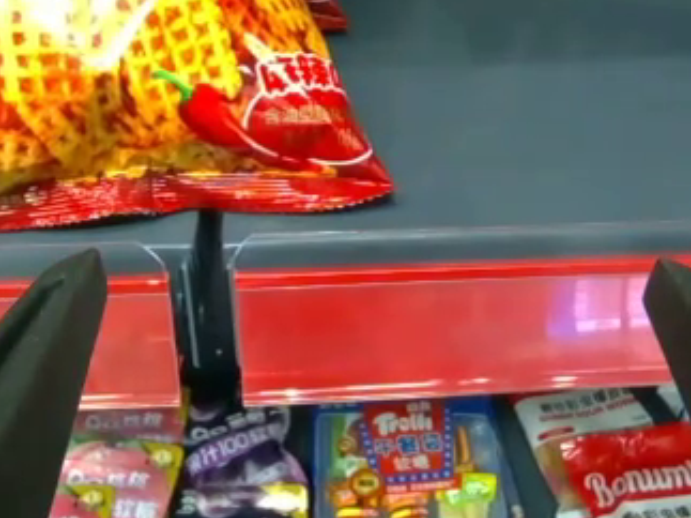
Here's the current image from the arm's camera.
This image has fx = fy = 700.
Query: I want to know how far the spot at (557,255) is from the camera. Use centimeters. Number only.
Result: 21.3
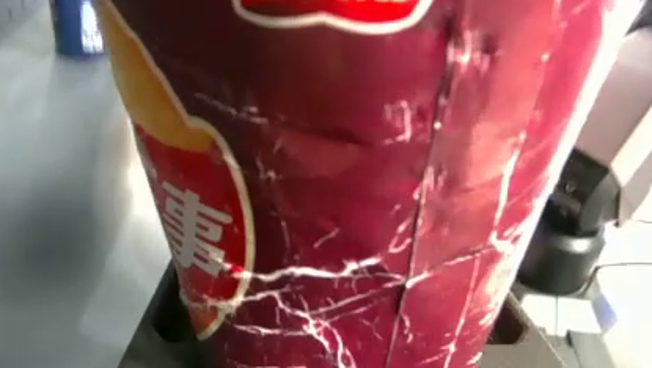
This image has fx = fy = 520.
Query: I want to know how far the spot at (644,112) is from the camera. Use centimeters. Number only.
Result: 40.6
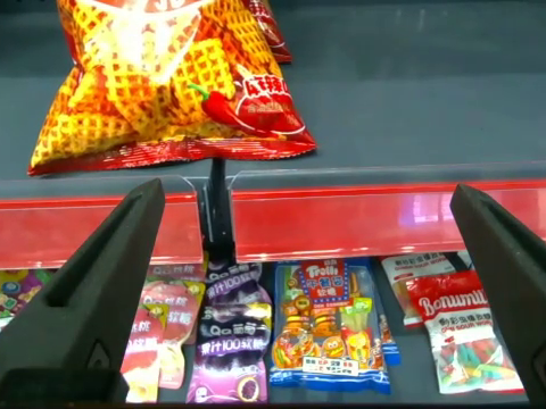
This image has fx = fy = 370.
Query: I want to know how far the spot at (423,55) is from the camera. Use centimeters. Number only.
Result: 32.6
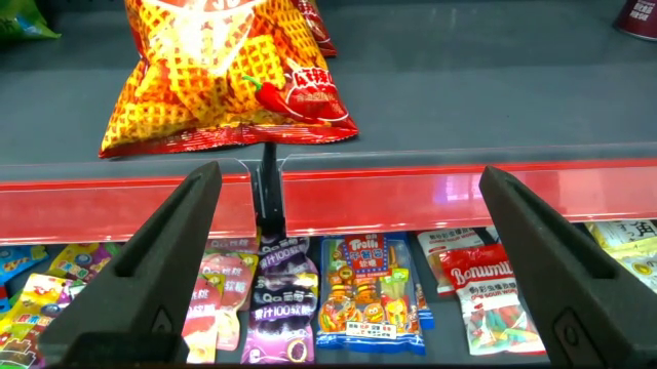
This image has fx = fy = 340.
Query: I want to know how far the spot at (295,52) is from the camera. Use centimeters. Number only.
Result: 20.3
